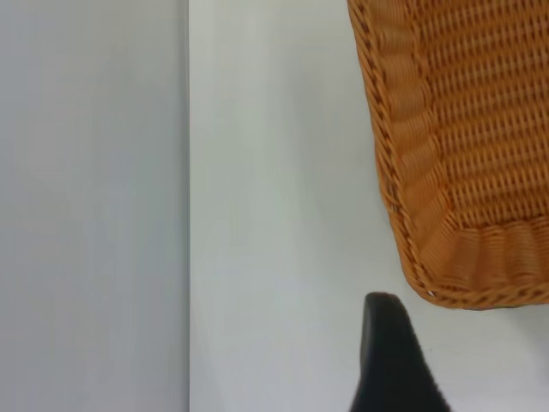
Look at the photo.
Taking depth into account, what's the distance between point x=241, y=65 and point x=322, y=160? 14.2 centimetres
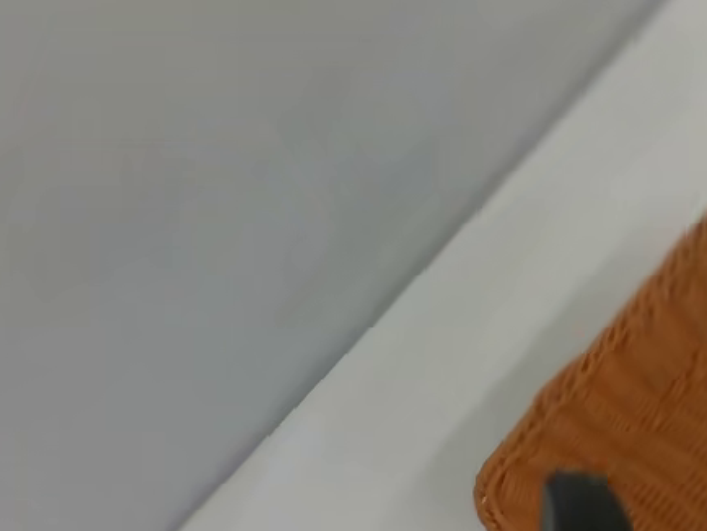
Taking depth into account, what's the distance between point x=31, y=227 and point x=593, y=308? 37.4 centimetres
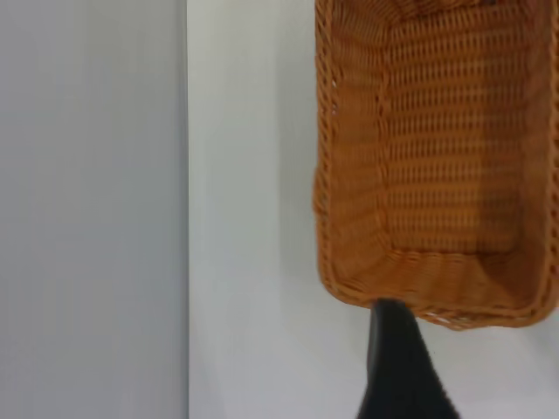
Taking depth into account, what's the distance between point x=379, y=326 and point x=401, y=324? 0.5 centimetres
